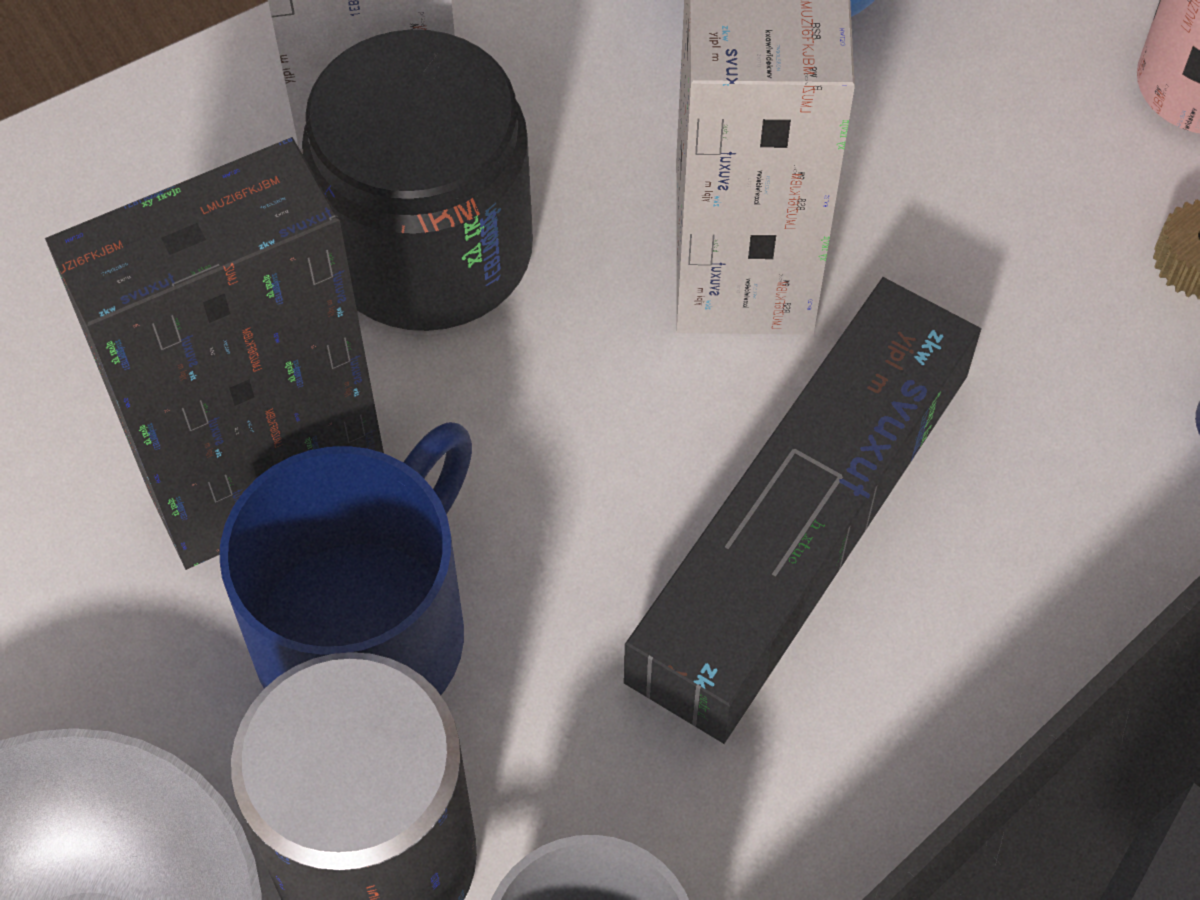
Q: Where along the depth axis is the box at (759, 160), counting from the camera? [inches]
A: Around 30.6 in.
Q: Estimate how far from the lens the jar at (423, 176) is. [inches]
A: Around 31.6 in.
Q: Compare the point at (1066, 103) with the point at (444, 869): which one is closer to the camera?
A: The point at (444, 869).
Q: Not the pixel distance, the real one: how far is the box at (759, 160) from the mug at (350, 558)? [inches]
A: Around 8.8 in.
